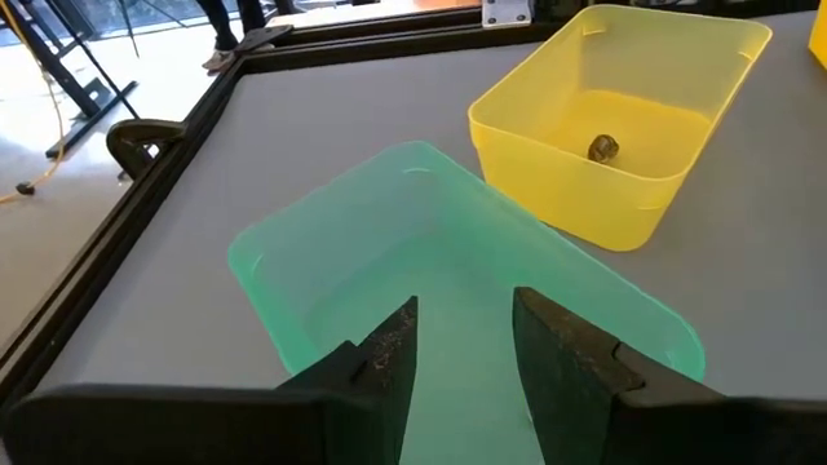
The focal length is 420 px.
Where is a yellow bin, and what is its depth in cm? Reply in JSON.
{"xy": [633, 78], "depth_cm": 33.9}
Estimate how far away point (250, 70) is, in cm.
49.5
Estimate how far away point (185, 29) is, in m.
2.838
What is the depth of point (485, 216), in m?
0.222
